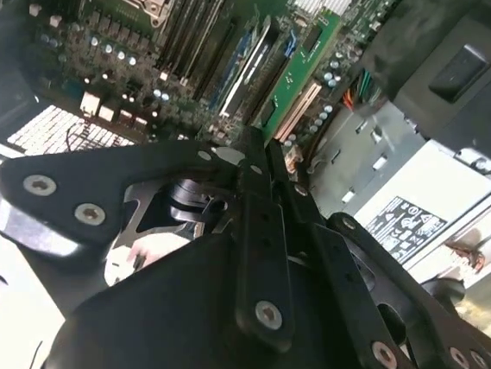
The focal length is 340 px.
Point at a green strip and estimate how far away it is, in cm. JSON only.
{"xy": [304, 61], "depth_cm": 15.4}
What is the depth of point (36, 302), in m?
0.070
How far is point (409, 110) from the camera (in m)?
0.230
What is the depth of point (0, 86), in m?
0.300
